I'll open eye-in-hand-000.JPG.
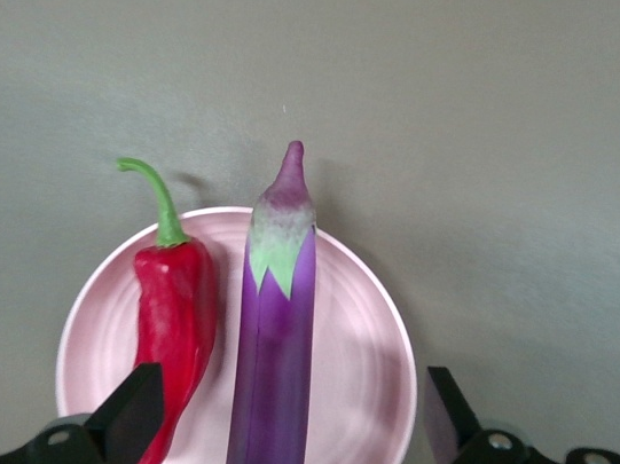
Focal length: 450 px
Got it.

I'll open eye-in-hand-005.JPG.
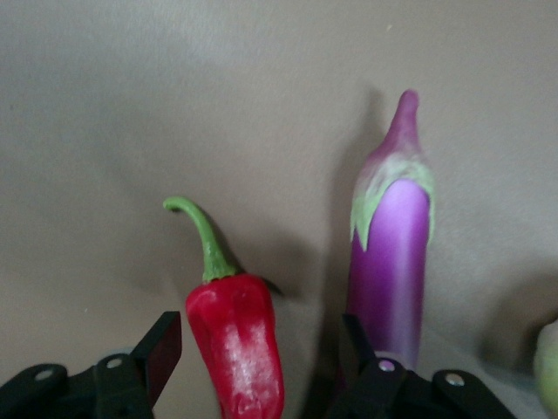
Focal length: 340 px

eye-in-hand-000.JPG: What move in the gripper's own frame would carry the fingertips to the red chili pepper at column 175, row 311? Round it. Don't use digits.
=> left by six centimetres, then up by one centimetre, then forward by six centimetres
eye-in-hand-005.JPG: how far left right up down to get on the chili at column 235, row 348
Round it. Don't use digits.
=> left by one centimetre, then down by zero centimetres
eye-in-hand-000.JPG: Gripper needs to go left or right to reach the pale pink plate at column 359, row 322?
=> right
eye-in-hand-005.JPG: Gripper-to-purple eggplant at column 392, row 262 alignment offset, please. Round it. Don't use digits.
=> right by six centimetres, then up by four centimetres
